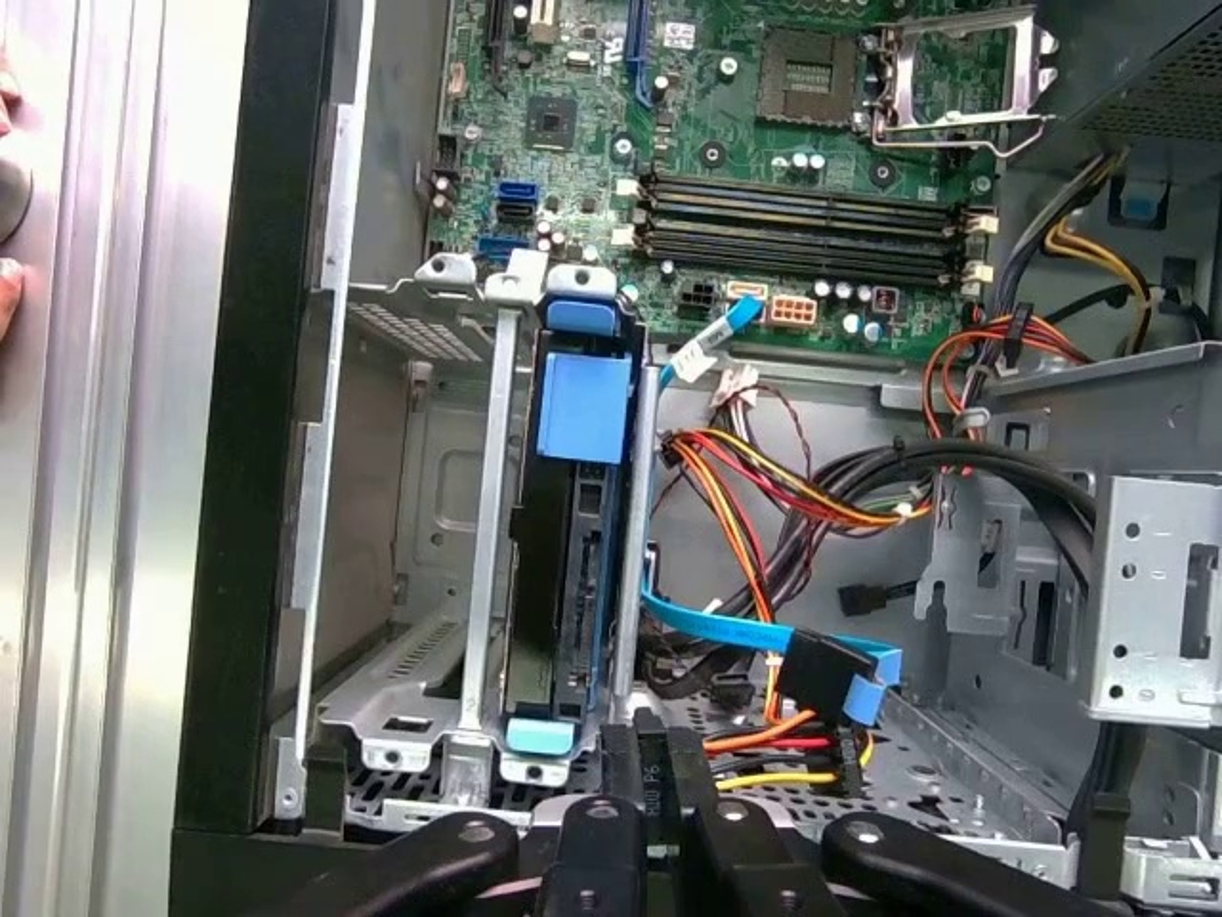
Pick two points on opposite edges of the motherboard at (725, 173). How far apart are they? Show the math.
True span: about 24.2 cm
Opposite edges: (434, 167), (994, 180)
Apparent span = sqrt((994 - 434)^2 + (180 - 167)^2) = 560 px
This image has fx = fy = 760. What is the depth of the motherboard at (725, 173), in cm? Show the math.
Distance from the camera = focal length * true span / apparent span = 760 * 24.2 / 560 = 32.8 cm
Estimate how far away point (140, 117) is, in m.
0.347
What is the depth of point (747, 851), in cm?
9.8
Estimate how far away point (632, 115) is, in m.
0.329
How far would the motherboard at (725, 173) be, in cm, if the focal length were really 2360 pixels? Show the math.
Distance from the camera = focal length * true span / apparent span = 2360 * 24.2 / 560 = 102.0 cm
